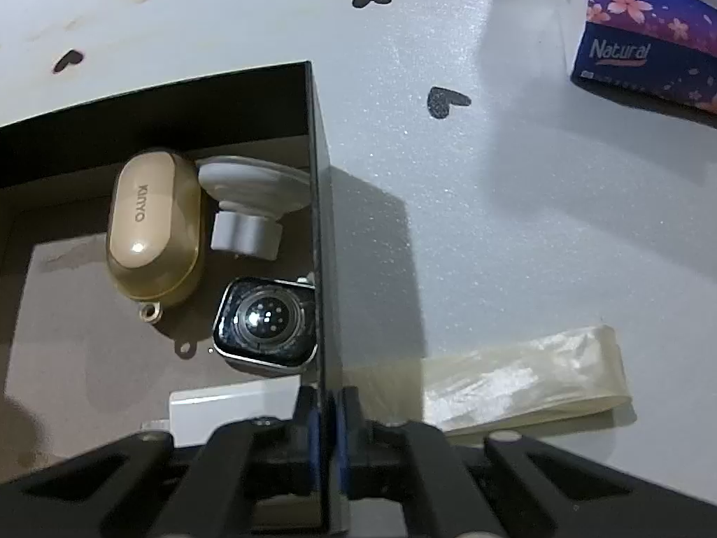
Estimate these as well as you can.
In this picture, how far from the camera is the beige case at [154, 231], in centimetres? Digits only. 20.5
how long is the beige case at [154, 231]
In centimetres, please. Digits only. 7.7
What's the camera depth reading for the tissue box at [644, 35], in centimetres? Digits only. 22.0
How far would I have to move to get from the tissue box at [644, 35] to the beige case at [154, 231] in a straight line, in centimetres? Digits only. 26.3
